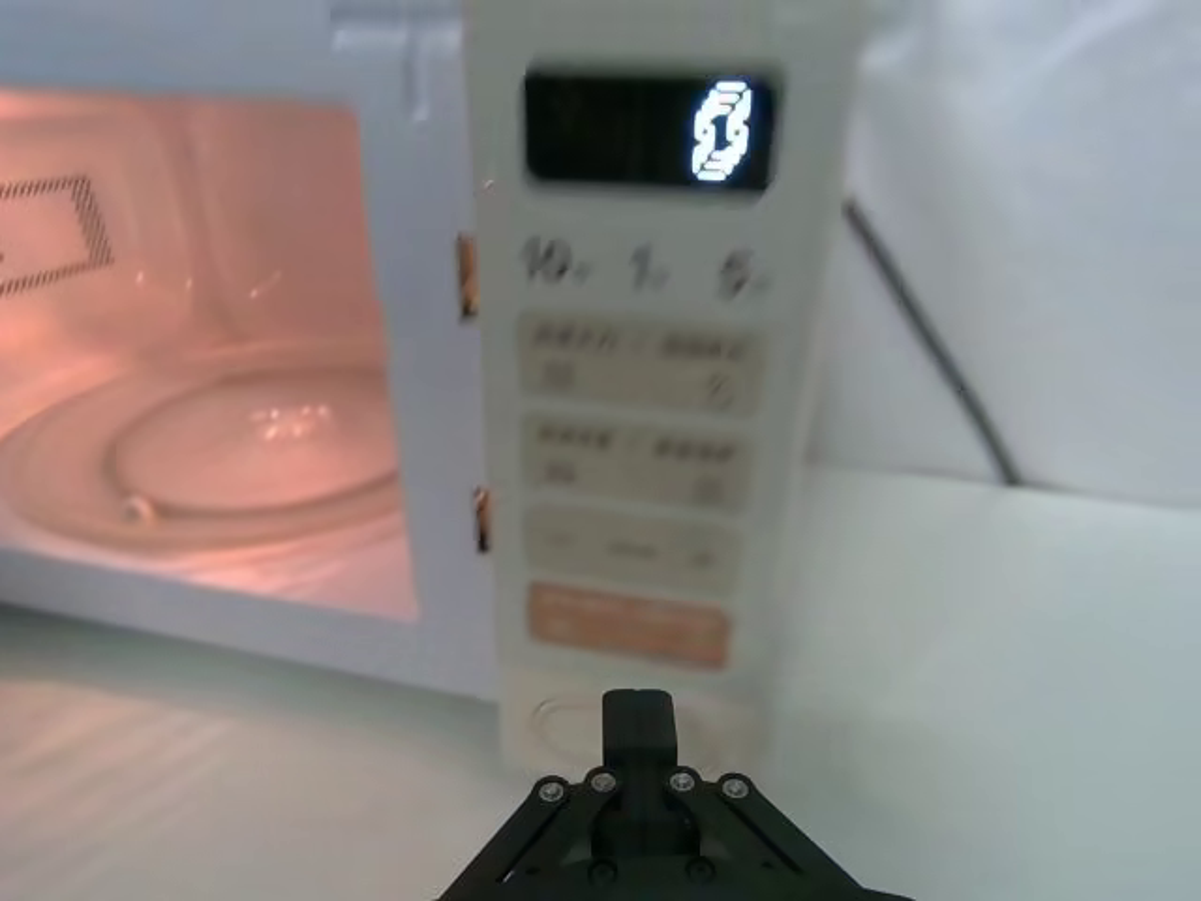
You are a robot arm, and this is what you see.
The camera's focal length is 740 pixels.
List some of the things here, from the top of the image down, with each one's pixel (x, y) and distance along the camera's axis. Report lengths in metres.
white microwave oven: [241, 404], 0.422 m
glass turntable plate: [259, 445], 0.380 m

